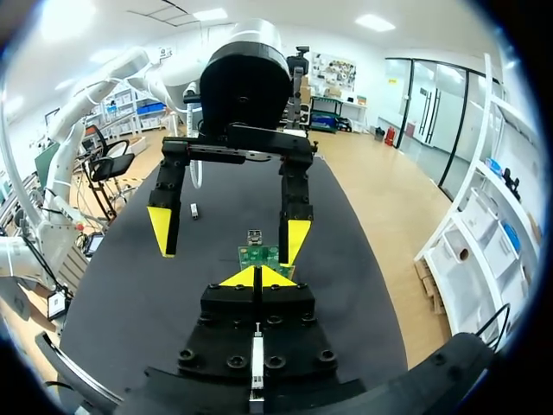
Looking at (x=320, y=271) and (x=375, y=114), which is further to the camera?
(x=375, y=114)

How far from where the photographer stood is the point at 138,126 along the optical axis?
3359mm

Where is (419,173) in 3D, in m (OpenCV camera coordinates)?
(2.685, -0.509, 2.328)

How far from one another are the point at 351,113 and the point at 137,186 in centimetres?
449.7

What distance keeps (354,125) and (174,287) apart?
14.734 feet

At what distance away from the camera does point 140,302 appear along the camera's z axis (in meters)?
0.242

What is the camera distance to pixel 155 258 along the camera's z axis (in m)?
0.327

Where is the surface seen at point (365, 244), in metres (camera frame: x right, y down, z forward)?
(0.226, 0.095, 0.366)

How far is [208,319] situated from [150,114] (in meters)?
4.764

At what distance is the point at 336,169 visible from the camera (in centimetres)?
216.8

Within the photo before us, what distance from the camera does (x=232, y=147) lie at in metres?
0.151

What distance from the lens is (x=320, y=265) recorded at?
1.086 feet

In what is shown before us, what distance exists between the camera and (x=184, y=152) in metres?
0.143

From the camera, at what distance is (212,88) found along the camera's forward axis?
11.0cm

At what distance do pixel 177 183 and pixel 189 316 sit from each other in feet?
0.776

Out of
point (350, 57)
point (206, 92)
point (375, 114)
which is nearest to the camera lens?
point (206, 92)

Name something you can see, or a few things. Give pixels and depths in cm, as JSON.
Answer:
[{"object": "card", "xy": [260, 254], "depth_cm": 19.6}]

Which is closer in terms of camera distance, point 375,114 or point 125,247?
point 125,247
